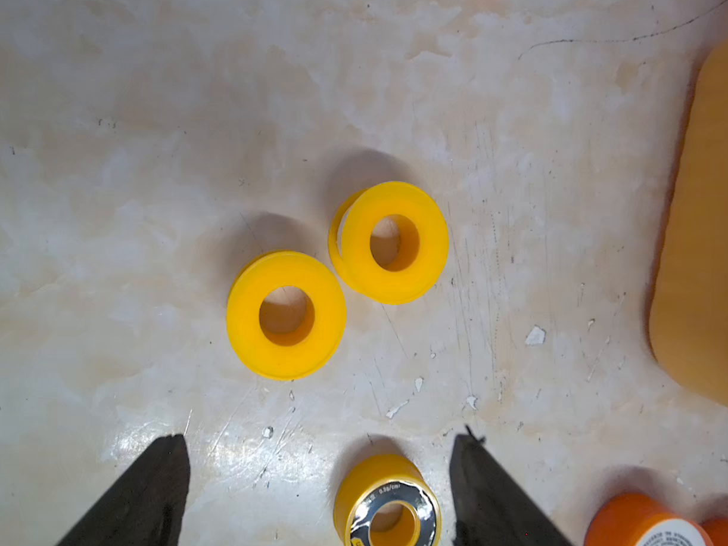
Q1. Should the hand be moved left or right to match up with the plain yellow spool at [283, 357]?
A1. Going by the photo, left.

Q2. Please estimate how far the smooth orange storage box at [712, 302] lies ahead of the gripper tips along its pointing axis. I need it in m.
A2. 0.116 m more.

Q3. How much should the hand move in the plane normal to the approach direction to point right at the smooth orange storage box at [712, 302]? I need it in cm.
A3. You'd move 21.9 cm right and 4.0 cm down.

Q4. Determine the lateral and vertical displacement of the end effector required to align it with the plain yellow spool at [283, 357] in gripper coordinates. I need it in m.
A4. It's 0.012 m left and 0.044 m down.

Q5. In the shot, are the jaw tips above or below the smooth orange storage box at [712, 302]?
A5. The jaw tips appear below the smooth orange storage box at [712, 302] in the shot.

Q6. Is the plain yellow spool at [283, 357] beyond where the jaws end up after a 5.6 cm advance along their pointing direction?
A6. Yes

